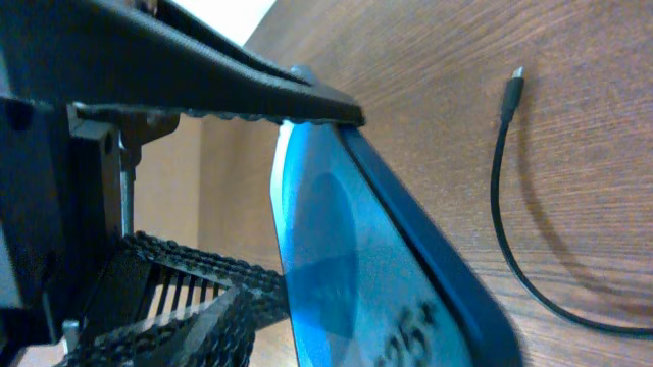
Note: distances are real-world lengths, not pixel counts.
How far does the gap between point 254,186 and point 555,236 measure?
0.44 meters

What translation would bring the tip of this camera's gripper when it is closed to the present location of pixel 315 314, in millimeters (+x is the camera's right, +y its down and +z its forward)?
(-2, 6, 8)

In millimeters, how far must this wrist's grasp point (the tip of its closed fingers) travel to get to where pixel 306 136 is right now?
59

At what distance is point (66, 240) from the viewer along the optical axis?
0.356 ft

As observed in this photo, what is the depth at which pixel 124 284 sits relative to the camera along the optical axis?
124 mm

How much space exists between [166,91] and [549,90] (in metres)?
0.20

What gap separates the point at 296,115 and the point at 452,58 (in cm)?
19.9

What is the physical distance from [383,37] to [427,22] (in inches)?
2.00

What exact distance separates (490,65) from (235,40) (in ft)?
1.74

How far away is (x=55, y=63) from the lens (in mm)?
52

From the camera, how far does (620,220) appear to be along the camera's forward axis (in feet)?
0.51

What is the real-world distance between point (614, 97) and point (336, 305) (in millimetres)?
172

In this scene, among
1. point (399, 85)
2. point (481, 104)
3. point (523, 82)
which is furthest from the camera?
point (399, 85)

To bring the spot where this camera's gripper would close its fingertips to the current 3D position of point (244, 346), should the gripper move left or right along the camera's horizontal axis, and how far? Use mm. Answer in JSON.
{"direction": "left", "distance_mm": 22}

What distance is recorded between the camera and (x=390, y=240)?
64 mm

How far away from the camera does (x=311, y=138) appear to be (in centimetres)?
11.5

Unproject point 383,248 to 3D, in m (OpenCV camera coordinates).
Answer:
(0.012, 0.013, 0.067)

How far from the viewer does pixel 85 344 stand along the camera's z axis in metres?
0.10

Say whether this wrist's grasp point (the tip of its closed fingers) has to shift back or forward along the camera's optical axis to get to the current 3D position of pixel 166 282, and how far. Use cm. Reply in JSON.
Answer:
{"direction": "forward", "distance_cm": 4.3}

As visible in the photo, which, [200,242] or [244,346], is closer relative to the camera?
[244,346]

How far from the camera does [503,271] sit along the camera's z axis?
0.20 meters

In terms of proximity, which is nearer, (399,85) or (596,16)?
(596,16)

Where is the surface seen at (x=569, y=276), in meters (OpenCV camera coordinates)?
(0.127, 0.049, 0.169)

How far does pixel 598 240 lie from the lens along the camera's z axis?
0.527ft

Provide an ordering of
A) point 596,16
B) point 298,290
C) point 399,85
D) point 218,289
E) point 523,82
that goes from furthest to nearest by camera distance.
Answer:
point 399,85
point 523,82
point 596,16
point 218,289
point 298,290

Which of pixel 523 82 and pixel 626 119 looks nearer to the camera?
pixel 626 119

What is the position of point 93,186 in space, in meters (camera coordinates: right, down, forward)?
(-0.079, 0.001, 0.112)
